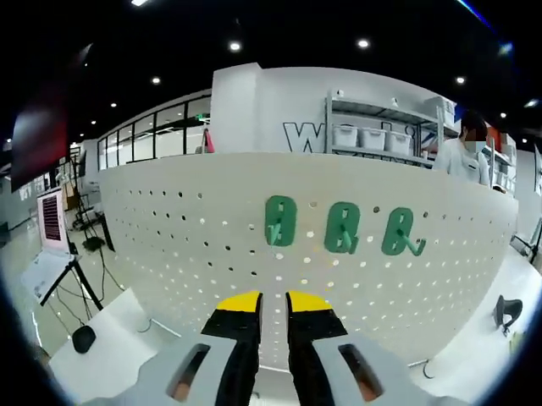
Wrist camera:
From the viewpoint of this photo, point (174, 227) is 180 mm away.
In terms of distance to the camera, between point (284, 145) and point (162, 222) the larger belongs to point (284, 145).
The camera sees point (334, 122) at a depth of 2168 mm.
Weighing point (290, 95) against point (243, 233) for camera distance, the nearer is point (243, 233).
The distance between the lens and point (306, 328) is 68 mm.
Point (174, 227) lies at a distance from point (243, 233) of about 87 mm.
